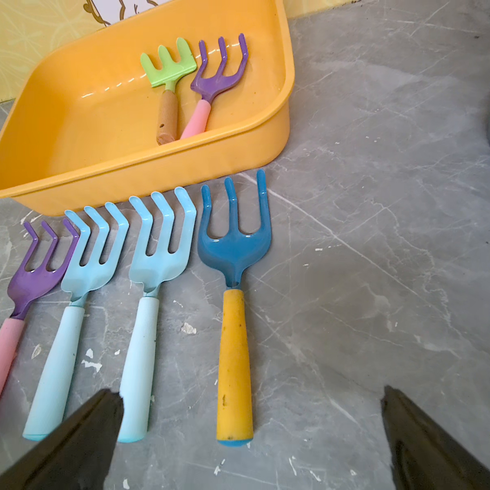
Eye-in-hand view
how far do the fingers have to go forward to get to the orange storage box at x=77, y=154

Approximately 34.2 cm

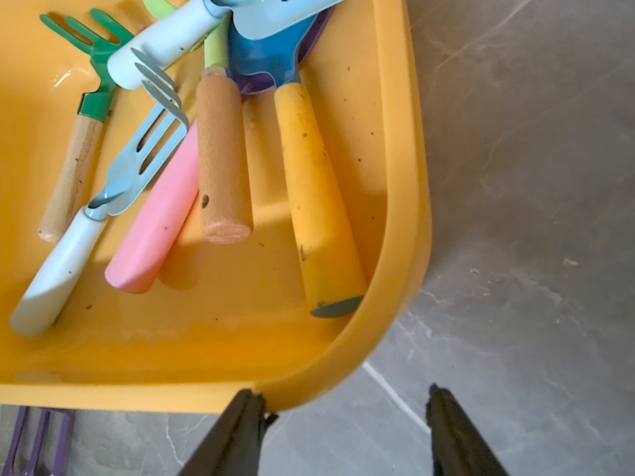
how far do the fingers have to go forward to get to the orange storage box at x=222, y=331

Approximately 7.4 cm

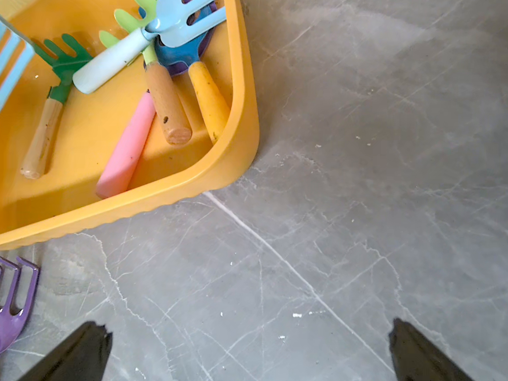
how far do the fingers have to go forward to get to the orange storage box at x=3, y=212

Approximately 22.8 cm

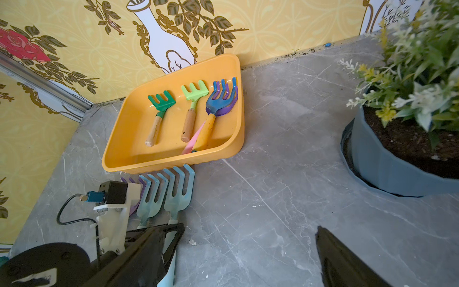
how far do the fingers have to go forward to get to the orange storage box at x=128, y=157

Approximately 31.1 cm

